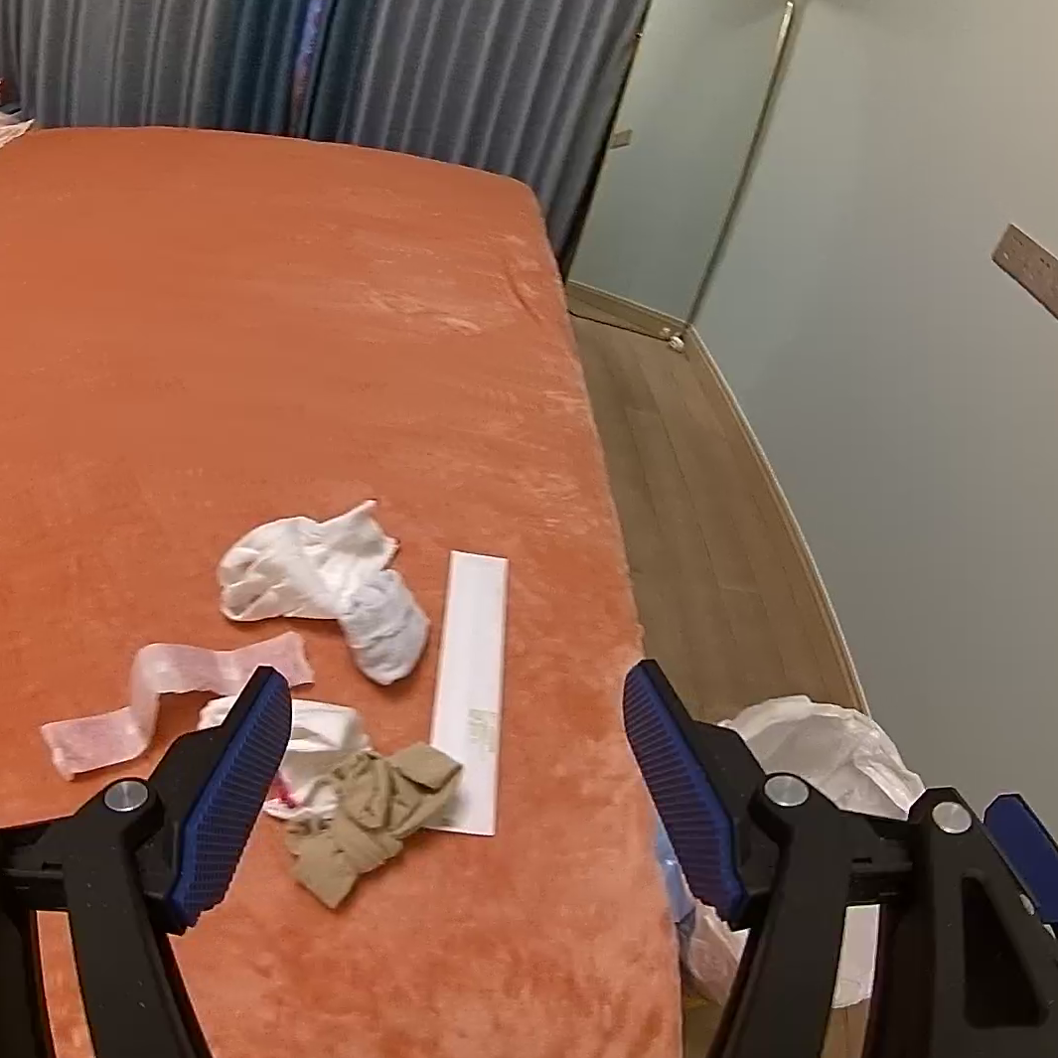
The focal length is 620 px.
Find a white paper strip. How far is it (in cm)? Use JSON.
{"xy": [473, 688], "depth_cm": 40.2}
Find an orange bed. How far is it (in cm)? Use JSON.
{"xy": [54, 420], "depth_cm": 48.3}
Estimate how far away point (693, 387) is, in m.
1.847
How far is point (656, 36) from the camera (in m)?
1.428
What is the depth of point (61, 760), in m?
0.290
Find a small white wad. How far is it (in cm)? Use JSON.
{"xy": [322, 728], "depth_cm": 31.1}
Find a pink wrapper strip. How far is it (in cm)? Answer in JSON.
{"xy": [153, 693], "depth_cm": 31.4}
